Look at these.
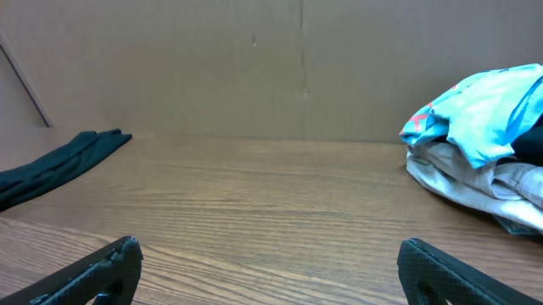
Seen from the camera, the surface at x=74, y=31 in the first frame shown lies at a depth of 67cm.
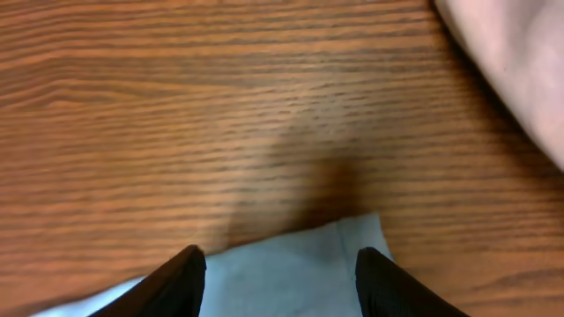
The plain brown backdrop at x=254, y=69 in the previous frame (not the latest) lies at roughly 59cm from the camera.
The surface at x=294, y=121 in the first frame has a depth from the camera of 63cm.
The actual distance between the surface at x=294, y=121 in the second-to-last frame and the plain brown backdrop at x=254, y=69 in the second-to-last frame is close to 15cm.
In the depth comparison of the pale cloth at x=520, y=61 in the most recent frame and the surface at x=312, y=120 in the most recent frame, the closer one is the pale cloth at x=520, y=61 in the most recent frame.
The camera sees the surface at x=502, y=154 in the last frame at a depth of 11cm.
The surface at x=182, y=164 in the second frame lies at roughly 13cm from the camera.
